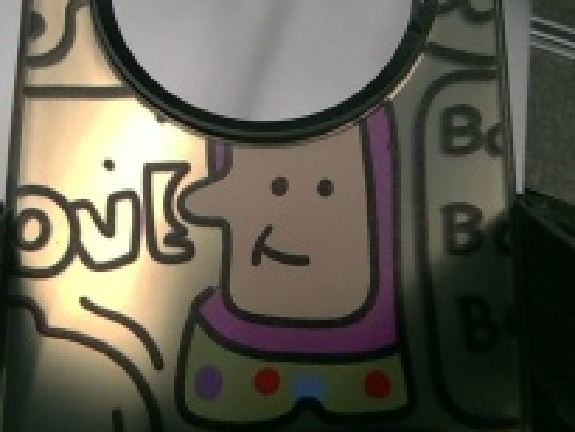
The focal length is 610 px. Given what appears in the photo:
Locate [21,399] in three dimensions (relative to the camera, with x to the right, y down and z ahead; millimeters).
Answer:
(-36, 25, 78)

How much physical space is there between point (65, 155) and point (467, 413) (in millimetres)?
65

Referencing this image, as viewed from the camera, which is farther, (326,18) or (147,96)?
(326,18)

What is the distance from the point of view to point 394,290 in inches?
3.40

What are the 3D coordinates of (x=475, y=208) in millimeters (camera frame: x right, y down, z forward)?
(26, -1, 90)

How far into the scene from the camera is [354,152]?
8.8 cm

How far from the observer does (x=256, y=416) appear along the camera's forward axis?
8.1 cm

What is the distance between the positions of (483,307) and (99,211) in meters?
0.054

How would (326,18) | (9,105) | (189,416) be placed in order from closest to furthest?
(189,416) < (9,105) < (326,18)

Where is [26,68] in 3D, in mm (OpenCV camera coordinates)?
(-38, -22, 84)

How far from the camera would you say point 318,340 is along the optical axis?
0.276 ft

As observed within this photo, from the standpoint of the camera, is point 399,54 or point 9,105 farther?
point 9,105

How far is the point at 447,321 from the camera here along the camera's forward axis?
0.087 meters

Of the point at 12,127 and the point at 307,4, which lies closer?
the point at 12,127

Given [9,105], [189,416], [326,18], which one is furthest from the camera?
[326,18]

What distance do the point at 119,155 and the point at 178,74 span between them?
0.168 meters

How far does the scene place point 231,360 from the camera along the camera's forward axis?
0.082 m

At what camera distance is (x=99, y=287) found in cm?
8.2

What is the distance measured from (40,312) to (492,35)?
0.251ft

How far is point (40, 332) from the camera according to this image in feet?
0.262

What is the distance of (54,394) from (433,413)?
0.050 metres

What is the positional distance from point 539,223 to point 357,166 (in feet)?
0.079

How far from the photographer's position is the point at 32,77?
84mm
